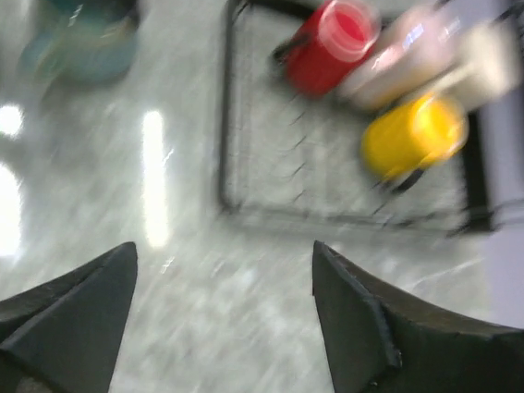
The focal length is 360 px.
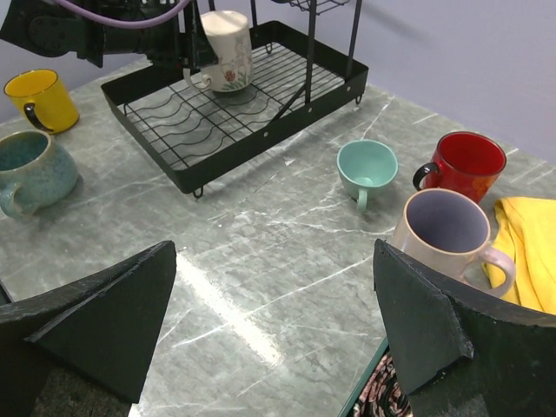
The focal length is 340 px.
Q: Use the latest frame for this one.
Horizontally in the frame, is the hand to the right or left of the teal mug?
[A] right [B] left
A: B
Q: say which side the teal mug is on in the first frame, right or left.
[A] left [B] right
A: A
